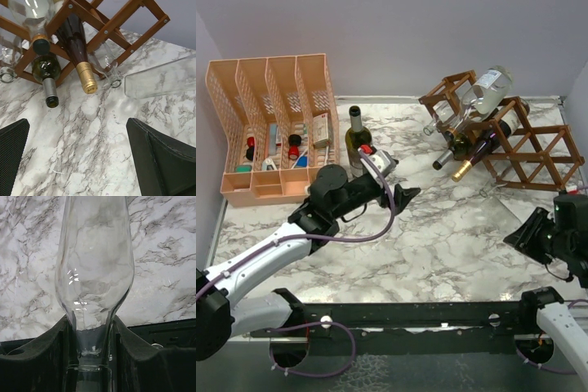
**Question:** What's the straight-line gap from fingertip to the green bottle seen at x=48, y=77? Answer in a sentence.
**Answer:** Right now, the green bottle seen at x=48, y=77 is 0.289 meters from the gripper tips.

